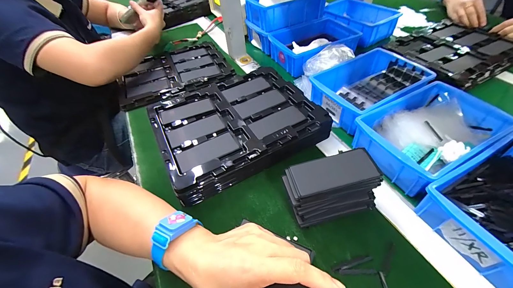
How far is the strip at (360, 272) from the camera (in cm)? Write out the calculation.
Endpoints: (338, 272), (377, 271)
Real size ~ 4.6 cm
Size in pixels = sqrt((377 - 338)**2 + (272 - 271)**2) = 39 px
Focal length ~ 230 px
Depth = focal length * real size / size in pixels = 230 * 4.6 / 39 = 27.1 cm
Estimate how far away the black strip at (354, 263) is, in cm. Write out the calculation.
Endpoints: (332, 269), (371, 256)
Real size ~ 5.0 cm
Size in pixels = sqrt((371 - 332)**2 + (269 - 256)**2) = 41 px
Depth = focal length * real size / size in pixels = 230 * 5.0 / 41 = 28.0 cm
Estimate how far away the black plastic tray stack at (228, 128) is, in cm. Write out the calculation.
Endpoints: (166, 169), (328, 113)
Real size ~ 32.2 cm
Size in pixels = sqrt((328 - 166)**2 + (169 - 113)**2) = 171 px
Depth = focal length * real size / size in pixels = 230 * 32.2 / 171 = 43.3 cm
